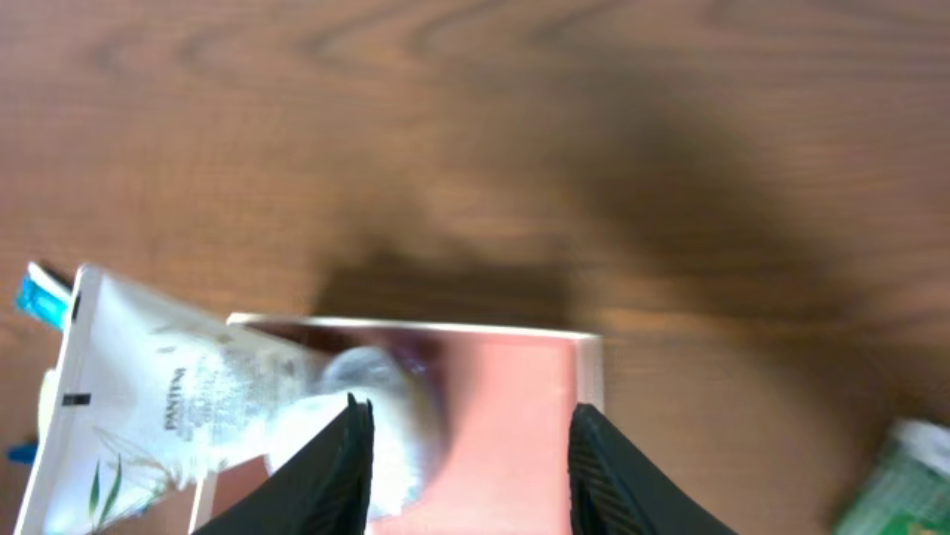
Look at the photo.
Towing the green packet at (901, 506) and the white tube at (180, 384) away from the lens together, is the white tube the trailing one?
yes
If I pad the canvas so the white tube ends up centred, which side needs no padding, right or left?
right
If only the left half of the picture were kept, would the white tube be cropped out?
no
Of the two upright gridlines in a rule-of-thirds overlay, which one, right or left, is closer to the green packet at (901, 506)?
right
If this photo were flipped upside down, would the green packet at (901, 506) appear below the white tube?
no
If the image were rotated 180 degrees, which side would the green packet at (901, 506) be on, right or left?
left
